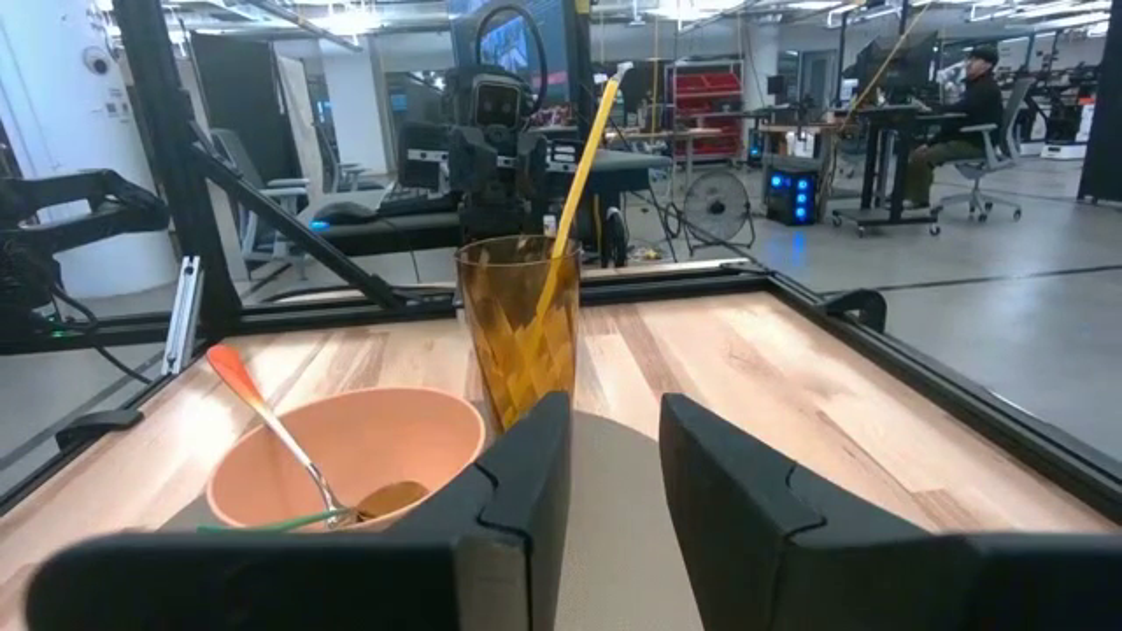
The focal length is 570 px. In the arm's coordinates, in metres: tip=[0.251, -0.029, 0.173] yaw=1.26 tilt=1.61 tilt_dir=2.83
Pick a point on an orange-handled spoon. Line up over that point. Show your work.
Orange-handled spoon: at (269, 418)
Where the gripper would land: below the picture
Gap right in the picture ~ -0.199 m
Gap up in the picture ~ 0.210 m
Picture right, in the arm's axes = (cos(yaw), sin(yaw)) = (cos(1.26), sin(1.26)) = (0.306, 0.952)
Picture up, in the arm's axes = (-sin(yaw), cos(yaw)) = (-0.952, 0.306)
Move = gap right * picture right + gap up * picture up = -0.199 * (0.306, 0.952) + 0.210 * (-0.952, 0.306) = (-0.261, -0.125) m
Target = tip + move = (0.251, -0.029) + (-0.261, -0.125) = (-0.010, -0.154) m
Length of the move = sqrt((-0.261)**2 + (-0.125)**2) = 0.289 m
Lined up before the move (within 0.02 m)? 0.289 >= 0.02, so no
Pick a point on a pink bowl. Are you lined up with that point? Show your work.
Pink bowl: at (342, 454)
Where the gripper would land: below the picture
Gap right in the picture ~ -0.164 m
Gap up in the picture ~ 0.225 m
Picture right, in the arm's axes = (cos(yaw), sin(yaw)) = (cos(1.26), sin(1.26)) = (0.306, 0.952)
Picture up, in the arm's axes = (-sin(yaw), cos(yaw)) = (-0.952, 0.306)
Move = gap right * picture right + gap up * picture up = -0.164 * (0.306, 0.952) + 0.225 * (-0.952, 0.306) = (-0.264, -0.087) m
Target = tip + move = (0.251, -0.029) + (-0.264, -0.087) = (-0.013, -0.116) m
Length of the move = sqrt((-0.264)**2 + (-0.087)**2) = 0.278 m
Lined up (within 0.02 m)? 0.278 >= 0.02, so no
